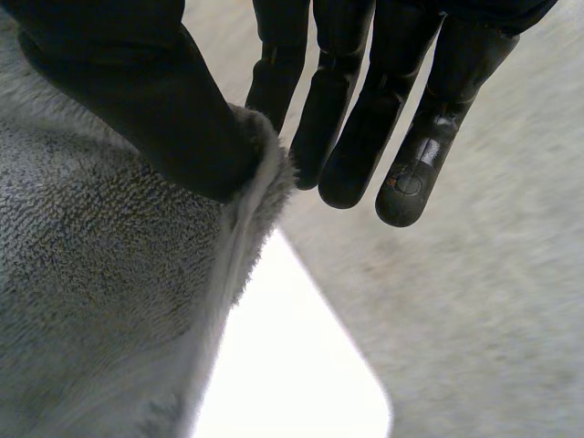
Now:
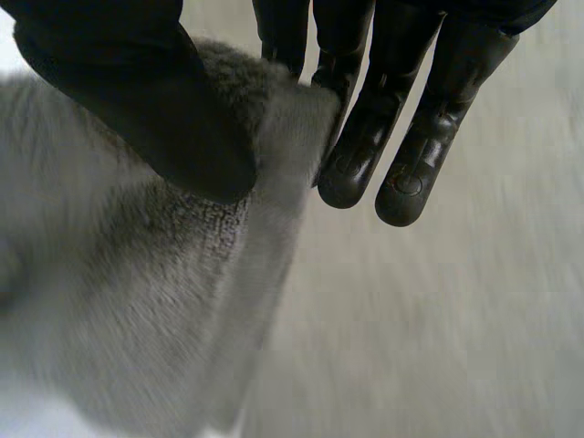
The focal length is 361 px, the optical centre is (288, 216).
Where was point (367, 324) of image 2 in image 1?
[500, 384]
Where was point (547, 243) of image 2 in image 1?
out of view
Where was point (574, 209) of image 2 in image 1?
out of view
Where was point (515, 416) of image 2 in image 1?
out of view
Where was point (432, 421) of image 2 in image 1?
out of view
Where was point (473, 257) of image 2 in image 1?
out of view
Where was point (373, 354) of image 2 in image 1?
[513, 418]
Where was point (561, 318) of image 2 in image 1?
out of view
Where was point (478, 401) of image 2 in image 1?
out of view
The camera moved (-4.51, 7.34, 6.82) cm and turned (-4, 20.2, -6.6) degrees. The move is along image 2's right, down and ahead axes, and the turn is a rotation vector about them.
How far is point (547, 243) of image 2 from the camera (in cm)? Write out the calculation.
In image 1: out of view, so can't triangulate
Estimated depth ≈ 55.8 cm
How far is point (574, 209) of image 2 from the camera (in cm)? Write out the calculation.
In image 1: out of view, so can't triangulate
Estimated depth ≈ 54.5 cm
